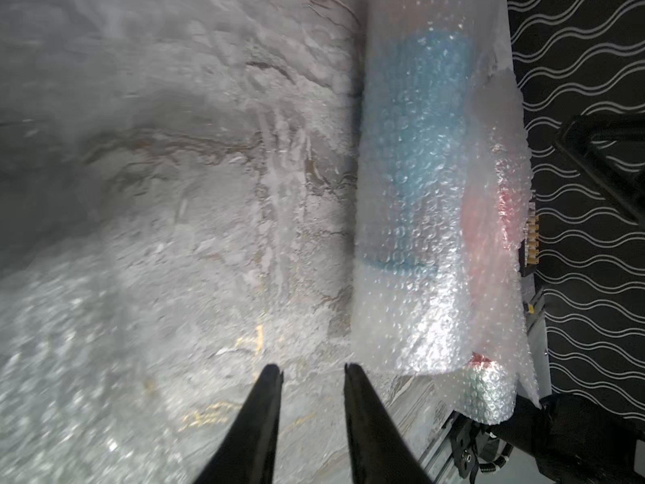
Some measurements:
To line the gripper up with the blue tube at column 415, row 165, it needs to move 3.0 inches right.
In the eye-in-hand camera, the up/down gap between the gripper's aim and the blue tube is 1.4 inches up.
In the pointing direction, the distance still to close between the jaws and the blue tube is 5.7 inches.
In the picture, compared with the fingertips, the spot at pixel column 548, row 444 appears lower.
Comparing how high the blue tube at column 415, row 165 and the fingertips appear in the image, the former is higher.
